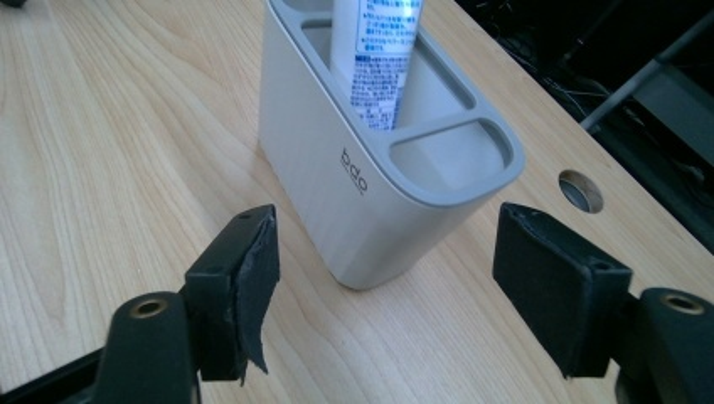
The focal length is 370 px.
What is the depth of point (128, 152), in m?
0.236
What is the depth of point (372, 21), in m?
0.171
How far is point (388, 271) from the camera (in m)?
0.207
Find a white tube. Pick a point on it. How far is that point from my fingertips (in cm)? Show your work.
Where the fingertips would meet: pixel (385, 223), depth ≈ 11.2 cm
White tube: pixel (376, 24), depth ≈ 17.3 cm
Ahead = object depth - fingertip depth = 17.3 - 11.2 = 6.1 cm
Right of the fingertips ≈ 0.1 cm
Down from the fingertips ≈ -9.1 cm
Distance = √(ahead² + right² + down²) = √(6.1² + 0.1² + (-9.1)²) = 11.0 cm
